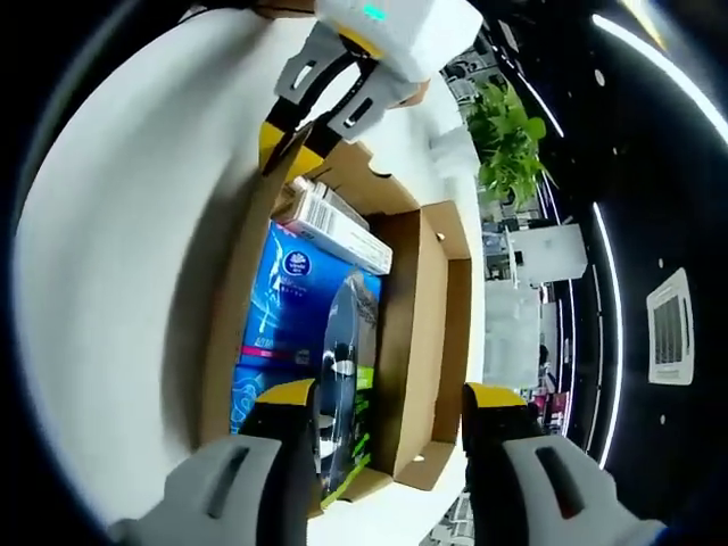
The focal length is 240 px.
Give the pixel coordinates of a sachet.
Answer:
[339, 387]

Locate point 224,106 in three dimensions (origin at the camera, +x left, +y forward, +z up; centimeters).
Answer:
(16.0, 15.9, 17.6)

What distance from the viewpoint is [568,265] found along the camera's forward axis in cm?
393.2

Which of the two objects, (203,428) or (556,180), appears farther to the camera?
(556,180)

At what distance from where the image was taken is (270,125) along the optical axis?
0.14 meters

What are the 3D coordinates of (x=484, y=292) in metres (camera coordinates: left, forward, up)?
(-0.423, 0.914, -0.063)

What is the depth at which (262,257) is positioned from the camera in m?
0.14

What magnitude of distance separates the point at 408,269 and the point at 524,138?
0.53 m

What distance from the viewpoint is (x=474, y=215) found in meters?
0.97

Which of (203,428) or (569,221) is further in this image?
(569,221)

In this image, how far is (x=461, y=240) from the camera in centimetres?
33.3

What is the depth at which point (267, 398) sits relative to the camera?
0.284 feet

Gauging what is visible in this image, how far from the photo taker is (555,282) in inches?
166.60

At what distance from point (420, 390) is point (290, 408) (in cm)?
19.4

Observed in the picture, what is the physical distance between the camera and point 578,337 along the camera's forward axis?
359.0cm

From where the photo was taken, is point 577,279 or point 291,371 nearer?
point 291,371

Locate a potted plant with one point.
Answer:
[506, 125]

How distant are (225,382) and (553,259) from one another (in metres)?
5.60

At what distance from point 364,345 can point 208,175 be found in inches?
8.19
